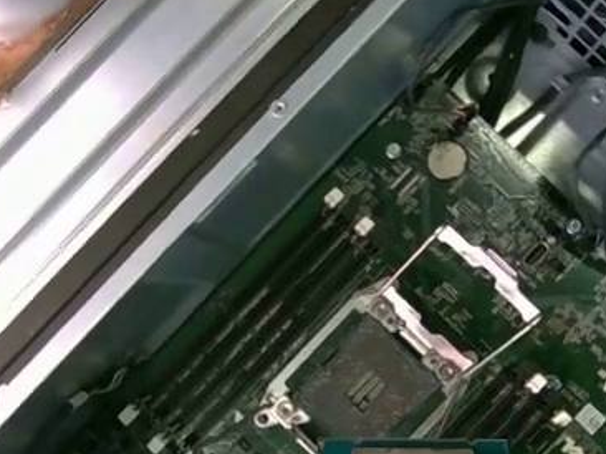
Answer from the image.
Which way does the motherboard at (431, 299) travel if it's shoved inward, toward the photo's middle, right or left?
Left
Would you be wrong to say the motherboard at (431, 299) is in neither the centre nor the right of the picture?
Yes
